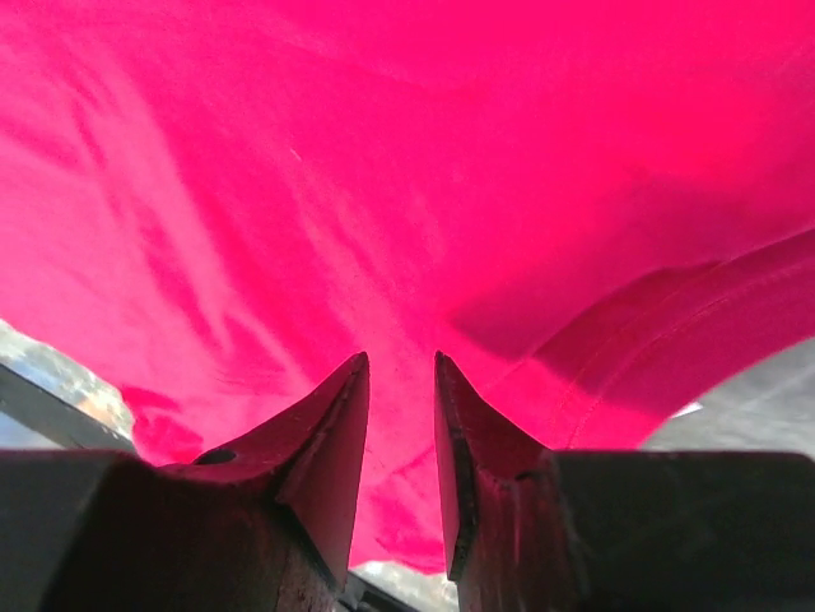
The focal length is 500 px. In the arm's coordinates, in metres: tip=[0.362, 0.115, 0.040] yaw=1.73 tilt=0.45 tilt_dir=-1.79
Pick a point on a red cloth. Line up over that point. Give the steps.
Red cloth: pixel (555, 194)
Where the gripper would land: (425, 326)
Gap right in the image: about 0.032 m
Gap up in the image: about 0.056 m
Image right, in the arm's axes = (cos(yaw), sin(yaw)) = (cos(1.73), sin(1.73)) = (-0.159, 0.987)
Image up, in the arm's axes = (-sin(yaw), cos(yaw)) = (-0.987, -0.159)
Move = gap right * image right + gap up * image up = 0.032 * (-0.159, 0.987) + 0.056 * (-0.987, -0.159) = (-0.060, 0.023) m
Goal = tip + move = (0.362, 0.115) + (-0.060, 0.023) = (0.302, 0.138) m
Distance to move = sqrt((-0.060)^2 + 0.023^2) = 0.064 m
Lined up before moving (within 0.02 m)? 0.064 >= 0.02, so no
